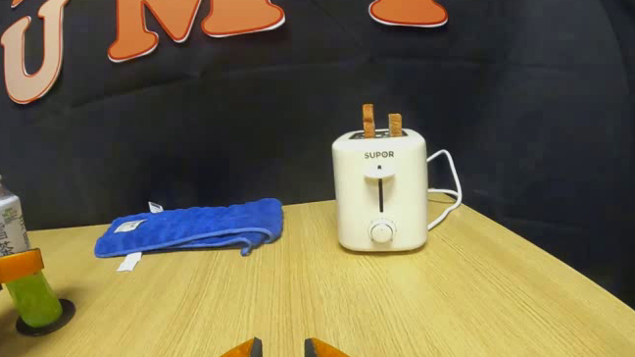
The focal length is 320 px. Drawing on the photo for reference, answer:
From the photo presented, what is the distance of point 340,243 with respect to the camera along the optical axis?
1.354 ft

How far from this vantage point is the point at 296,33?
1.685 ft

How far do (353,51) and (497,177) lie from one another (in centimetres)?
38.5

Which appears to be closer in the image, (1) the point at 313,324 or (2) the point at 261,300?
(1) the point at 313,324

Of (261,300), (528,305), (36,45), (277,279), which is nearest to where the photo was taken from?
(528,305)

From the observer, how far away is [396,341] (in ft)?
0.715

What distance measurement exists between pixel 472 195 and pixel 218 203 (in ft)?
1.728

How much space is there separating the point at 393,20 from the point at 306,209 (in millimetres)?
446

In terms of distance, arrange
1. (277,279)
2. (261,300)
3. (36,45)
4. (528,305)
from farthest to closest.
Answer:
(36,45) → (277,279) → (261,300) → (528,305)

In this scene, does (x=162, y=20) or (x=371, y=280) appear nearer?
(x=371, y=280)

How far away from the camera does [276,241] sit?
47.1cm

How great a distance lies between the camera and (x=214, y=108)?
556mm

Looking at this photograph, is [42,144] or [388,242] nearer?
[388,242]

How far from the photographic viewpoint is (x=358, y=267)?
1.182 feet

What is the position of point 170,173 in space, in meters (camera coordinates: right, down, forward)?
(-0.297, -0.017, 0.593)

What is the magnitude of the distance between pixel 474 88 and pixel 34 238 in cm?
108.4

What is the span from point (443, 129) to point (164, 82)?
1.791 feet

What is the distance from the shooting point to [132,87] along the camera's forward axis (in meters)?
0.529

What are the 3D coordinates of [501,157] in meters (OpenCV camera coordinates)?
(0.366, -0.055, 0.547)

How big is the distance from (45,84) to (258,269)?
0.681 meters

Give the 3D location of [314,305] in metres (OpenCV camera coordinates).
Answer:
(-0.001, 0.141, 0.287)

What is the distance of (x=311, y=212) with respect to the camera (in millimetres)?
593

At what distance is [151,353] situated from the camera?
0.209 metres
